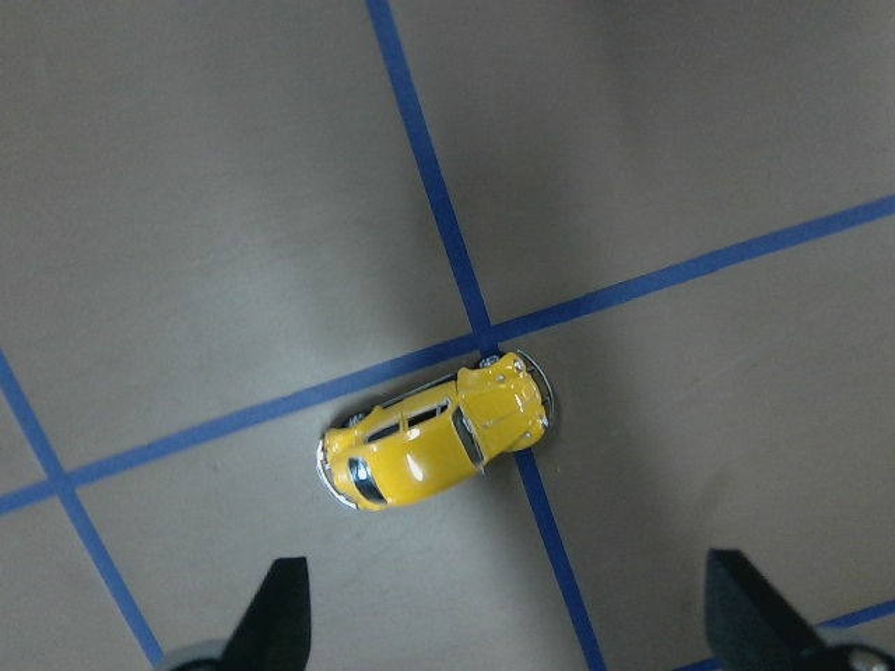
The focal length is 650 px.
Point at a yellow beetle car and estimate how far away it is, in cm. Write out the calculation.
Location: (399, 453)
Endpoints: (416, 389), (456, 483)
Size in pixels = √((456 - 416)² + (483 - 389)²) = 102 px
True size ≈ 5.3 cm
Depth = focal length × true size / size in pixels = 650 × 5.3 / 102 = 33.8 cm
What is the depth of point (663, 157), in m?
0.317
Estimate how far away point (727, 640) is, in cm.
13.4
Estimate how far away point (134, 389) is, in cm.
33.5
